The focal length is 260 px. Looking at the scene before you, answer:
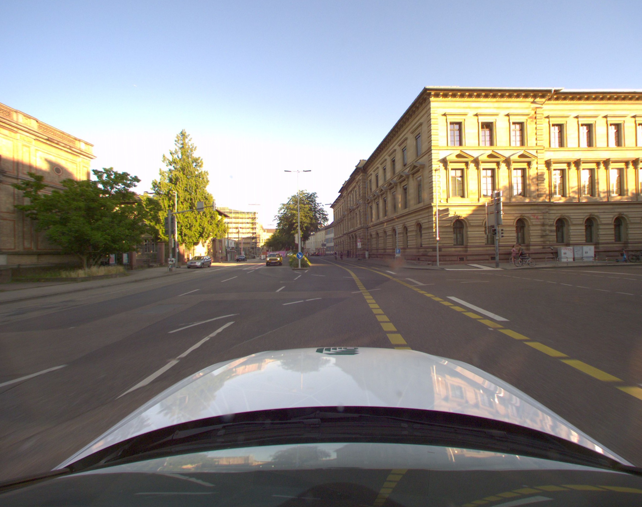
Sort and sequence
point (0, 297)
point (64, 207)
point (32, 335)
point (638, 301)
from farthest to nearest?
point (64, 207)
point (0, 297)
point (638, 301)
point (32, 335)

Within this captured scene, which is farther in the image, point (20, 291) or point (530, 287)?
point (20, 291)

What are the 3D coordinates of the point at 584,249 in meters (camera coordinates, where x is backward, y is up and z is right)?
(-23.46, 0.39, 25.32)

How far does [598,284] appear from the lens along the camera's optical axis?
398 inches

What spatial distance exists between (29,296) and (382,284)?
14937 millimetres

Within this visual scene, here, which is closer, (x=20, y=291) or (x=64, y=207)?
(x=20, y=291)

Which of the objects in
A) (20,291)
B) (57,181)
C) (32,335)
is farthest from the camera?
(57,181)

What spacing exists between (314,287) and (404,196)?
77.9 feet

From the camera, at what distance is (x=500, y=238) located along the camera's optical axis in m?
20.6

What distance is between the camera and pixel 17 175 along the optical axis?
1715 centimetres

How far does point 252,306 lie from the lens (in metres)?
7.56

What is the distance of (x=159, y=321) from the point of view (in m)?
6.29

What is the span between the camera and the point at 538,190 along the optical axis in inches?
940

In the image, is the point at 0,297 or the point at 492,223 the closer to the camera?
the point at 0,297

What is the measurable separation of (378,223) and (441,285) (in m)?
28.6

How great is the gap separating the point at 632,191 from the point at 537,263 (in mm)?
15926

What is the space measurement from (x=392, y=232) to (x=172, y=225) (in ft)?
83.0

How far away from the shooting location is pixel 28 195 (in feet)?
54.5

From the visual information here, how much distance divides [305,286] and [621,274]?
1694cm

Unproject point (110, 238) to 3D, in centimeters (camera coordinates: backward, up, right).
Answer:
(-1823, 104, -1417)

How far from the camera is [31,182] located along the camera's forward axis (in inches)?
660

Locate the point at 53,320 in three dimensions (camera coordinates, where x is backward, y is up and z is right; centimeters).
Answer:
(-709, -170, -690)

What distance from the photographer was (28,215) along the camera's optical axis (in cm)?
1671
